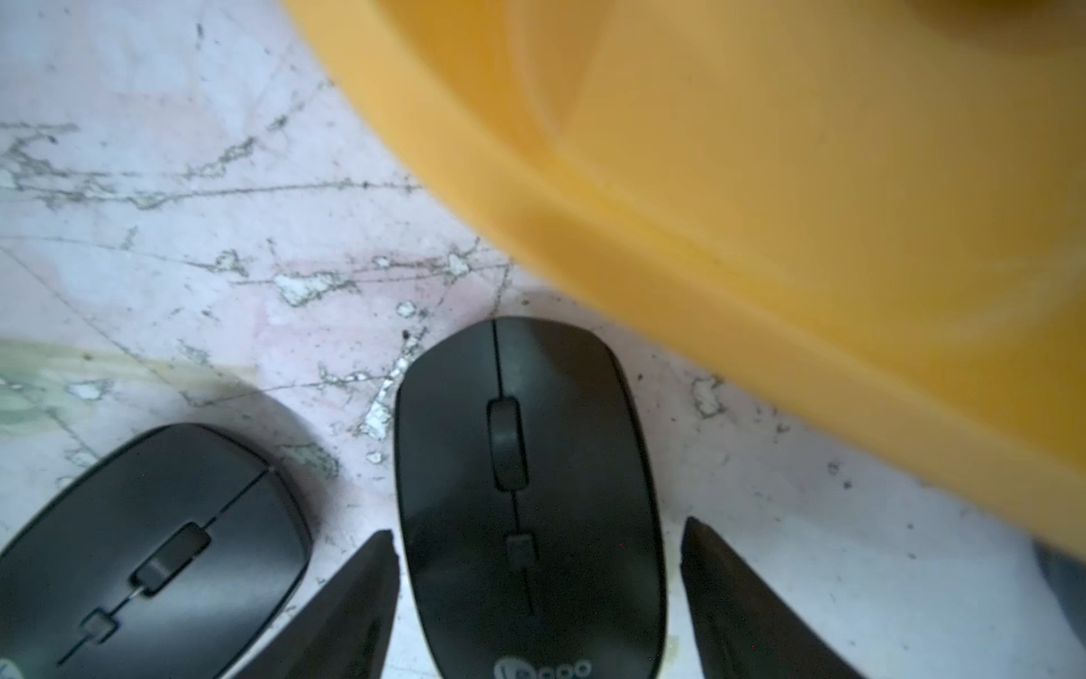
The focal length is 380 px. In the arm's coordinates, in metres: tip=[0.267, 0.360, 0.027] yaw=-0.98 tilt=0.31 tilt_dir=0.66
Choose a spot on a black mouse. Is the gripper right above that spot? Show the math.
Black mouse: at (517, 458)
Spot straight below the gripper: (539, 553)
Offset right in the image ≈ -0.005 m
Offset up in the image ≈ 0.027 m
Image right, in the arm's axes = (cos(yaw), sin(yaw)) = (cos(-0.98), sin(-0.98)) = (0.557, -0.830)
Image up, in the arm's axes = (-sin(yaw), cos(yaw)) = (0.830, 0.557)
Move = offset right * image right + offset up * image up = -0.005 * (0.557, -0.830) + 0.027 * (0.830, 0.557) = (0.020, 0.019) m
Goal = tip + move = (0.267, 0.360) + (0.020, 0.019) = (0.287, 0.379) m
Length of the move = sqrt(0.020^2 + 0.019^2) = 0.028 m
Lined up (within 0.02 m)? 0.028 >= 0.02, so no
